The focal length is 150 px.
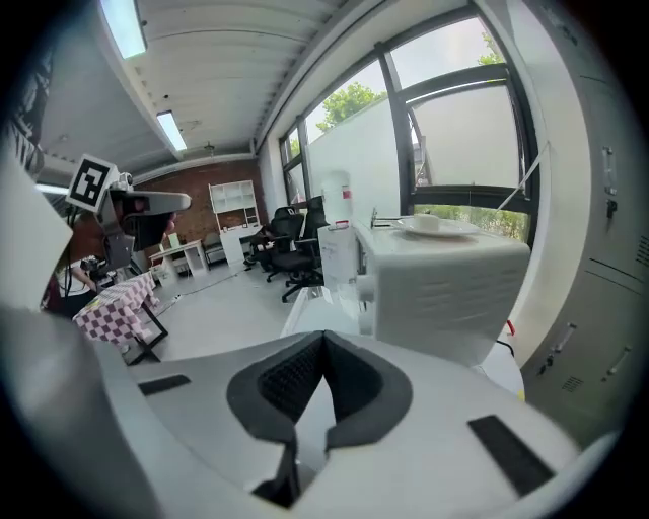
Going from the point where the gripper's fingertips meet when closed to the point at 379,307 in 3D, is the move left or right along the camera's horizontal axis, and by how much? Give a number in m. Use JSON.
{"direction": "right", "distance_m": 0.071}

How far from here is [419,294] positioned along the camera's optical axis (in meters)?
0.153

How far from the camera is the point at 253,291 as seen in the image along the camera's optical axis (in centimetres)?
211.8

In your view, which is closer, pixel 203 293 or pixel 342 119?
pixel 342 119

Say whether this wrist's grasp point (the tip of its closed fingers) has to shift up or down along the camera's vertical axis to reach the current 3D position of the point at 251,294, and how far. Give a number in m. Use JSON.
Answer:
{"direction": "down", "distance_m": 0.472}

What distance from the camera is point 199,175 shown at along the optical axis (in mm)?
2886

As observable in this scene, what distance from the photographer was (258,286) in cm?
225.8

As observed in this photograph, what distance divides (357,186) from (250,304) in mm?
1920

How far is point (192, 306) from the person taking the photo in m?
1.832

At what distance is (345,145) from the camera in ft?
4.975

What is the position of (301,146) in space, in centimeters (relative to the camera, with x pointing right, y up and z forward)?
(-35.8, 178.2, 211.2)

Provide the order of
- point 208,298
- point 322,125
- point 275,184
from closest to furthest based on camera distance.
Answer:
point 322,125 < point 208,298 < point 275,184

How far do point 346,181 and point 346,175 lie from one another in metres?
0.052

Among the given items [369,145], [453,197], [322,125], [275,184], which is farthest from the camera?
[275,184]

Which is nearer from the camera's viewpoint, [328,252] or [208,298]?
[328,252]

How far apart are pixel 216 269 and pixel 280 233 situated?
2.575 meters

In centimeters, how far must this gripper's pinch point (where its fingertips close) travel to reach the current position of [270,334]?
146.3

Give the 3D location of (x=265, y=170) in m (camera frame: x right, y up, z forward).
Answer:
(-1.372, 2.031, 3.150)

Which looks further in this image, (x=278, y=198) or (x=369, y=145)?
(x=278, y=198)

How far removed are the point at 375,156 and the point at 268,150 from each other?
248.2 cm

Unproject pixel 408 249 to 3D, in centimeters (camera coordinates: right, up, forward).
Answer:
(9.4, 0.9, 15.9)

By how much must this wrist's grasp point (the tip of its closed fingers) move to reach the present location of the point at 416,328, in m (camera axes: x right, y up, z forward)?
(0.127, -0.040, 0.064)

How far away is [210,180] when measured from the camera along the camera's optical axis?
10.081 feet

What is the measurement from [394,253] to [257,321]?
1689mm

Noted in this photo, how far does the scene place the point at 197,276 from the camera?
305.2 centimetres

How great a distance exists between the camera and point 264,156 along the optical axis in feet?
9.648

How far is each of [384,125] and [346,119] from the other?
55.7cm
